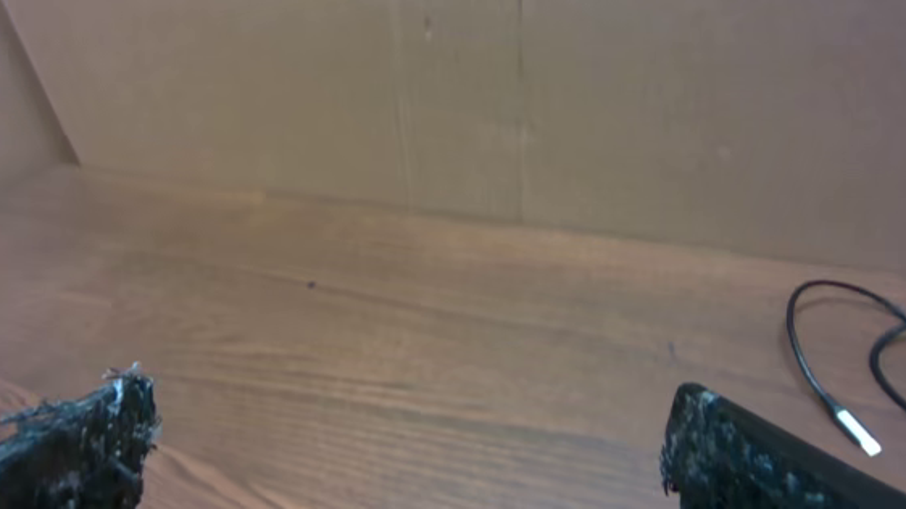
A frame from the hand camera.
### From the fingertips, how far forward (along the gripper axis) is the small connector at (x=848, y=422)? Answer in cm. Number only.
19.8

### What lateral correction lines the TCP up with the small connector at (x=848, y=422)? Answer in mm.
right: 299

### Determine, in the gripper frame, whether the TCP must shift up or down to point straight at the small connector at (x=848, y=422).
down

